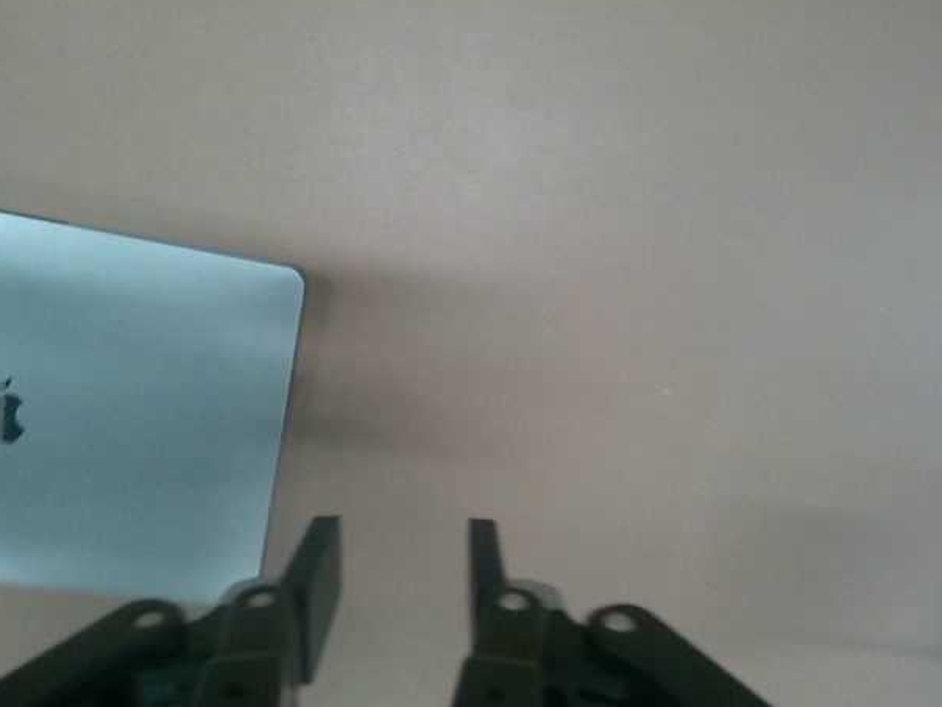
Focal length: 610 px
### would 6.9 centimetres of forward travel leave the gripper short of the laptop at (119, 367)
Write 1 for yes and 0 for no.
1

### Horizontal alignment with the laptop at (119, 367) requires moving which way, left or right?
Left.

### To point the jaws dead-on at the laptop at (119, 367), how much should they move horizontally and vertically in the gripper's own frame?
Left 16.7 centimetres; up 2.3 centimetres.

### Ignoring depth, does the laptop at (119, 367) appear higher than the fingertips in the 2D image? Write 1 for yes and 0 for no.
1.

